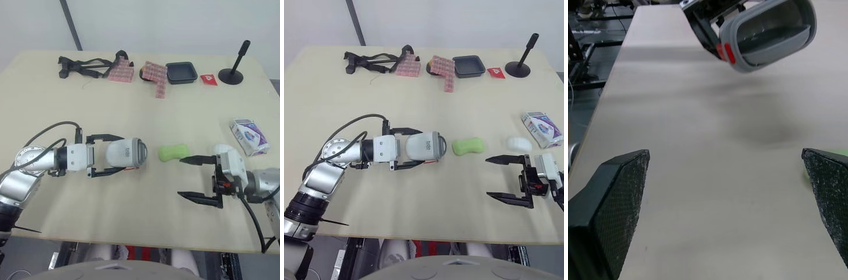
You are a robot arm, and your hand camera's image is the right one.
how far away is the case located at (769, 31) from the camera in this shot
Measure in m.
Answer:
Around 0.19 meters.
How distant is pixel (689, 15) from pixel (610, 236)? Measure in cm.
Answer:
My estimate is 23 centimeters.
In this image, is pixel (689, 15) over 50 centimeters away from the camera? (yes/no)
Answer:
No
